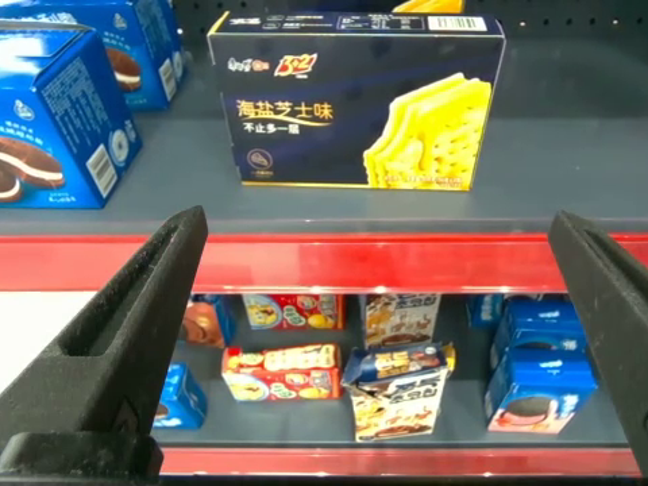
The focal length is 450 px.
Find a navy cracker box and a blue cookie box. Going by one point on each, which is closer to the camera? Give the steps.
Navy cracker box: at (359, 89), depth ≈ 26.3 cm
Blue cookie box: at (182, 397), depth ≈ 57.5 cm
Depths: 26.3 < 57.5
Closer: navy cracker box
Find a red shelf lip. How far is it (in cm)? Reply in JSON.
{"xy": [326, 262], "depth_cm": 29.9}
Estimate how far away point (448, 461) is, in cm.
61.0
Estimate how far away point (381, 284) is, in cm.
30.9
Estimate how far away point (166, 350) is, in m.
0.10
